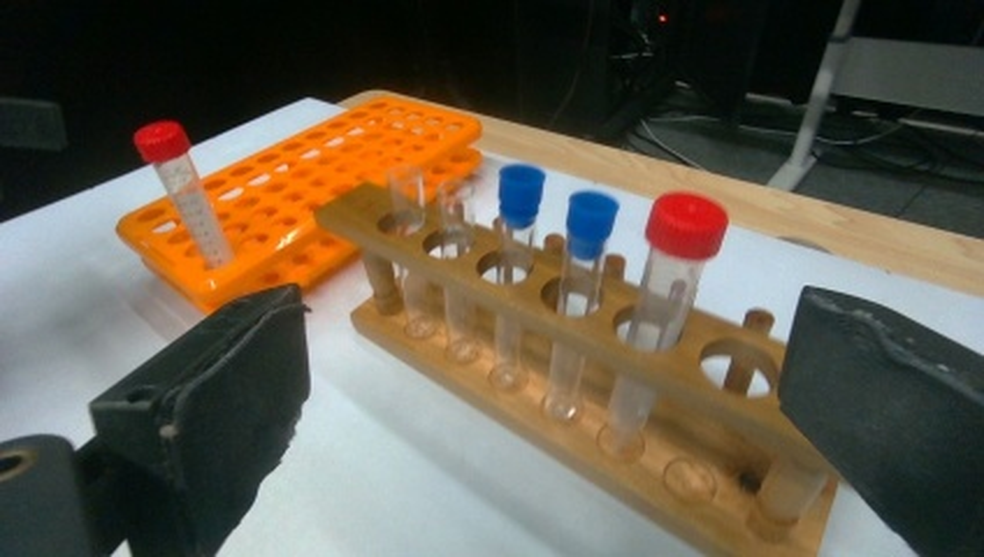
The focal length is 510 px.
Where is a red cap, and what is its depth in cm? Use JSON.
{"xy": [688, 219], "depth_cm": 13.7}
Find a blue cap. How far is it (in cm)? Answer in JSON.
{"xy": [521, 177], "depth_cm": 17.3}
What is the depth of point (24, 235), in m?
0.420
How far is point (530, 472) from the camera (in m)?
0.224
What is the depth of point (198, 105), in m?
1.069
